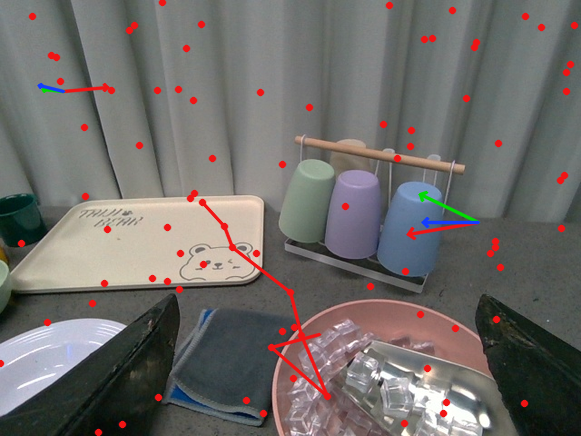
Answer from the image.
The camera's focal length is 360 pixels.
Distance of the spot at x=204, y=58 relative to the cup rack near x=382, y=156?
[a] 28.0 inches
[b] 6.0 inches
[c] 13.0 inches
[c]
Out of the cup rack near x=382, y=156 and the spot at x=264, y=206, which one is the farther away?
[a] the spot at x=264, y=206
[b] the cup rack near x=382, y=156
[a]
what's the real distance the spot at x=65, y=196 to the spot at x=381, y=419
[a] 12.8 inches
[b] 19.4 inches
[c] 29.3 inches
[c]
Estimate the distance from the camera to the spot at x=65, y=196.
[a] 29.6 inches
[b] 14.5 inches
[a]
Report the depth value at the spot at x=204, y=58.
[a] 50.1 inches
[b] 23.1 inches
[b]
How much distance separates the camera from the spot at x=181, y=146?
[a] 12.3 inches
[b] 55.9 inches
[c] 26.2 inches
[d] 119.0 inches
[c]
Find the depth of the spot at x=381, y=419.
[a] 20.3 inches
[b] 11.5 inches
[b]
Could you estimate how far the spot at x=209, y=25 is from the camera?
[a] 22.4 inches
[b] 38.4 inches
[a]
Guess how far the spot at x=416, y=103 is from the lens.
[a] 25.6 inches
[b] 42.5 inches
[a]
